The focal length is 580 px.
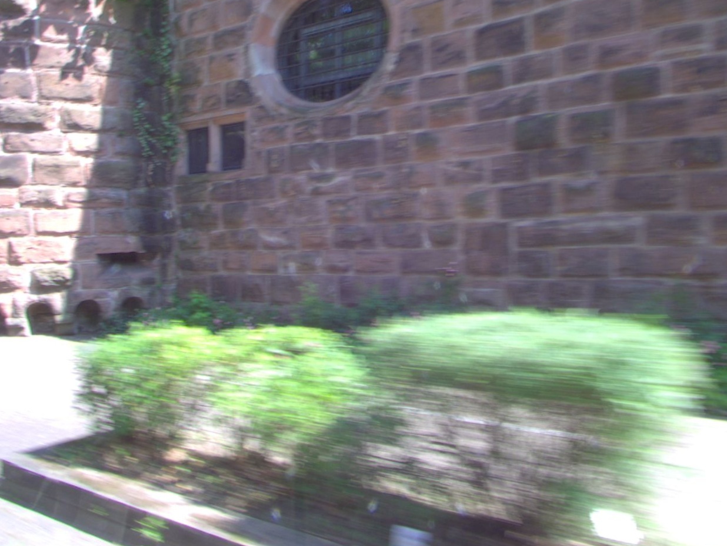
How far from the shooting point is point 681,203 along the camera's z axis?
20.5ft

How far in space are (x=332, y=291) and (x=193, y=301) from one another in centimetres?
215

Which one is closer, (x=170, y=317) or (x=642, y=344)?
(x=642, y=344)

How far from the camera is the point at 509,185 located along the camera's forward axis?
7.29 meters

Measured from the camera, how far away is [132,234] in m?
10.2

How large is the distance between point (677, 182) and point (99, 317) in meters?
9.26

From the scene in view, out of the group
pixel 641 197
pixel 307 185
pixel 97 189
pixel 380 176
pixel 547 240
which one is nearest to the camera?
pixel 641 197

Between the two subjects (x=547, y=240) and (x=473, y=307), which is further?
(x=473, y=307)

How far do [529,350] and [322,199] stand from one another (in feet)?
13.4

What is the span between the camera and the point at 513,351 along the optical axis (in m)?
6.18

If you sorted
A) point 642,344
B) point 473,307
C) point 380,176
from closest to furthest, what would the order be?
point 642,344 < point 473,307 < point 380,176

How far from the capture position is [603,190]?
6683 millimetres

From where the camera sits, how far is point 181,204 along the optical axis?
10619mm

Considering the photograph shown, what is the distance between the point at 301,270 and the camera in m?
9.14

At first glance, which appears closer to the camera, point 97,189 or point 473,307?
point 473,307

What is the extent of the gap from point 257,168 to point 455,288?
3.96 meters

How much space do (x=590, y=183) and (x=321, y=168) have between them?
3.97 m

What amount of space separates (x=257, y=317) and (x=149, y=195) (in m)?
3.05

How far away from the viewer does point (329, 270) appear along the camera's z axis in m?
8.84

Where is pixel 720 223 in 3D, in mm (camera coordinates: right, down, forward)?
(3817, -508, 6075)

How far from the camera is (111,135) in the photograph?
992 cm

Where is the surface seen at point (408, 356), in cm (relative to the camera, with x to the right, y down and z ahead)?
(52, 92, 662)

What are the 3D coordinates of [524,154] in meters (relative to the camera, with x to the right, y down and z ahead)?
(2.03, -1.43, 7.19)
